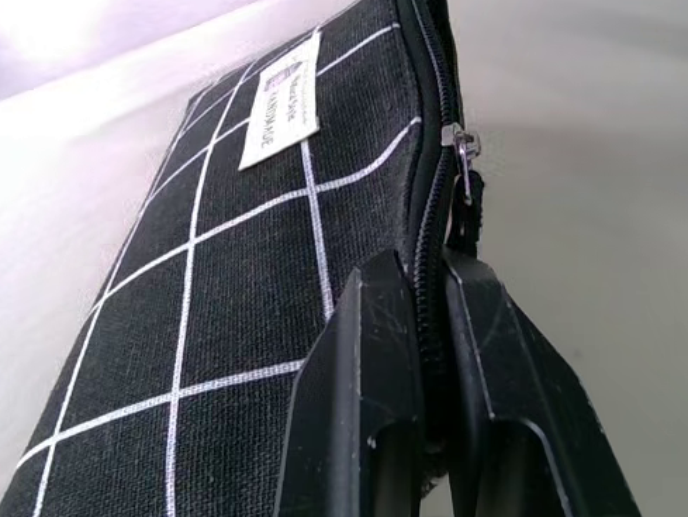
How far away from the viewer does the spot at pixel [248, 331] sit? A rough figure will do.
5in
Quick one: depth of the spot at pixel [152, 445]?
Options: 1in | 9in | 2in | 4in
4in
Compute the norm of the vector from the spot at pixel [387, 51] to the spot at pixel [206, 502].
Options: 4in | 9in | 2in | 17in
4in
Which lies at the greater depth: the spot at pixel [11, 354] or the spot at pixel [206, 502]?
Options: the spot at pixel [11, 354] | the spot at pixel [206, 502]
the spot at pixel [11, 354]
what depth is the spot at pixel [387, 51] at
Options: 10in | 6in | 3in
6in
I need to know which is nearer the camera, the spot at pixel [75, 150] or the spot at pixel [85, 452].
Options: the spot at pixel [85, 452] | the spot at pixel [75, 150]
the spot at pixel [85, 452]
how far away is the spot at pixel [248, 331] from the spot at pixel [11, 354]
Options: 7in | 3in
3in
